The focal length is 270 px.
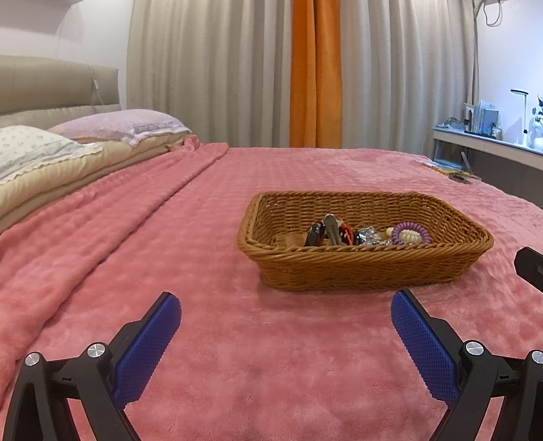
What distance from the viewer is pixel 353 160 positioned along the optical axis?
1016 mm

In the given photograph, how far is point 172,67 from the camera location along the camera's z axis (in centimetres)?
176.5

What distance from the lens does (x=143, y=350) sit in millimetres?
74

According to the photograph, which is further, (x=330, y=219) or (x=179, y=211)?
(x=179, y=211)

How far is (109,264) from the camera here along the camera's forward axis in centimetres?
29.8

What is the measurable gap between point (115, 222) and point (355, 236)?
38.1 centimetres

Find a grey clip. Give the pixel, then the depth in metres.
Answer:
(331, 230), 0.291 metres

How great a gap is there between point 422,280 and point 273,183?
485 mm

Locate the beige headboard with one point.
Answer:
(29, 82)

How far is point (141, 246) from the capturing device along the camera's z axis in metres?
0.351

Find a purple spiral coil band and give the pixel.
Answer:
(411, 232)

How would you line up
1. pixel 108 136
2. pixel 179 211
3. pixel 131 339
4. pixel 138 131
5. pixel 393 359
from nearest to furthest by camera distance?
pixel 131 339
pixel 393 359
pixel 179 211
pixel 108 136
pixel 138 131

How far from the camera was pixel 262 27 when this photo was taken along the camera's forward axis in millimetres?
1641

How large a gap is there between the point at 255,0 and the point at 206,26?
43.7 centimetres

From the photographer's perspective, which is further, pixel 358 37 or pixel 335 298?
pixel 358 37

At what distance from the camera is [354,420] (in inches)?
4.97

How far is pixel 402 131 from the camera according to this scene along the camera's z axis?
1.904m

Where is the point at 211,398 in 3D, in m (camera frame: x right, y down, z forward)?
(-0.042, 0.121, 0.147)

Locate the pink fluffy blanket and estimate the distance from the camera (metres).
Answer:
(244, 365), 0.177 metres

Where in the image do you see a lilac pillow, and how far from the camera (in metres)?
(123, 125), 0.762 metres

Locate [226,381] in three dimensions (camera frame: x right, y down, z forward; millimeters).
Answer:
(-33, 114, 163)

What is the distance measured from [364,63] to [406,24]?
24.70 inches
